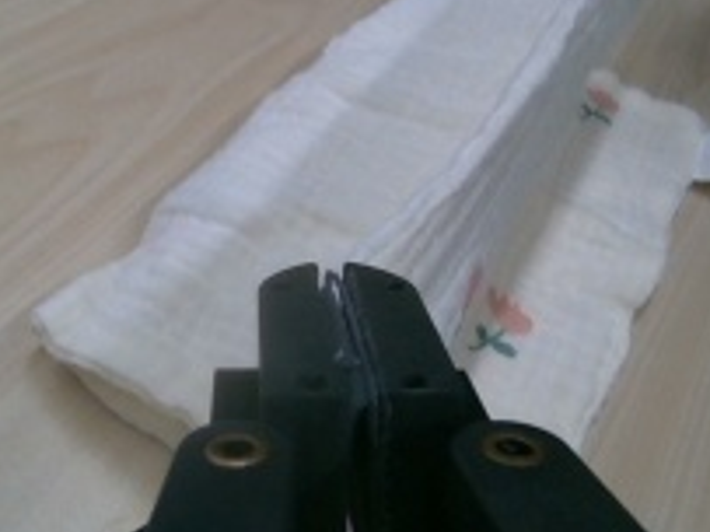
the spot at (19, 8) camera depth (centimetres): 27
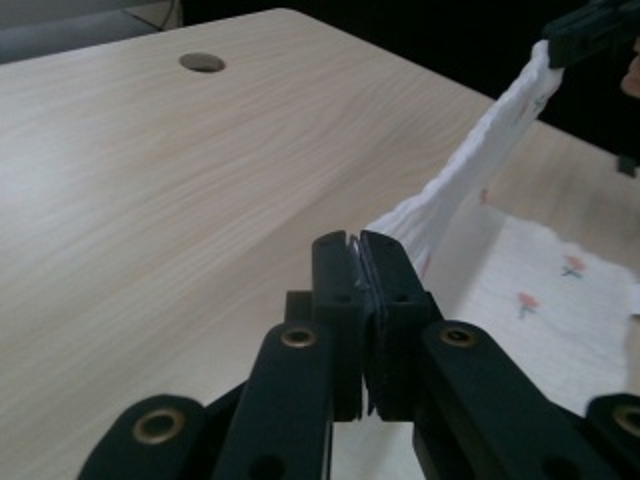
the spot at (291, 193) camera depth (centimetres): 34
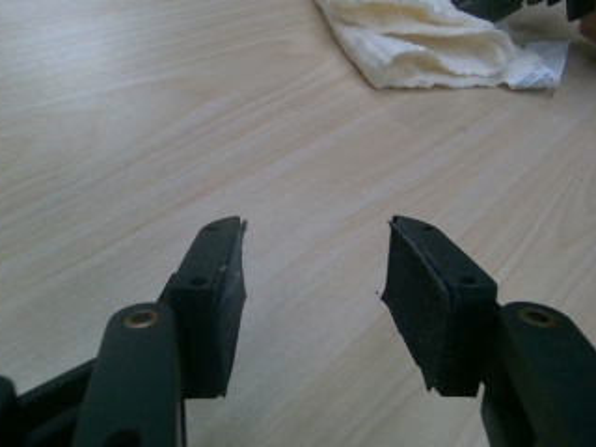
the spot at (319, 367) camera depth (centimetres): 15
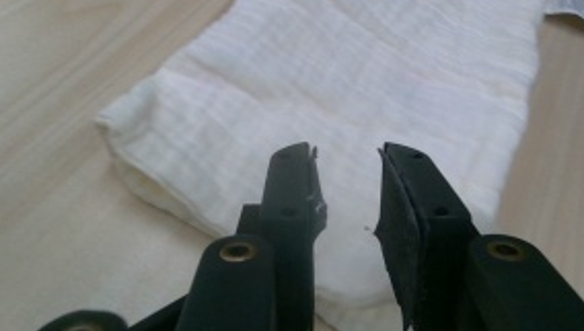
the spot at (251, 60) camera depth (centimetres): 20
